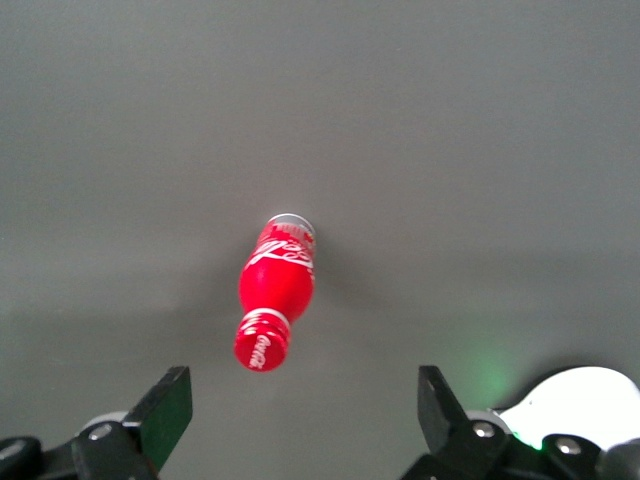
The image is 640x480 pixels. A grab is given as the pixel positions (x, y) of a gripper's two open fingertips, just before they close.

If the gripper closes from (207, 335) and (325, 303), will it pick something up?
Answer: Yes

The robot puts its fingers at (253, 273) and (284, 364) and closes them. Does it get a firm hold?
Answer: Yes

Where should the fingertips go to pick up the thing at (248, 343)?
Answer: [[214, 317], [318, 314]]

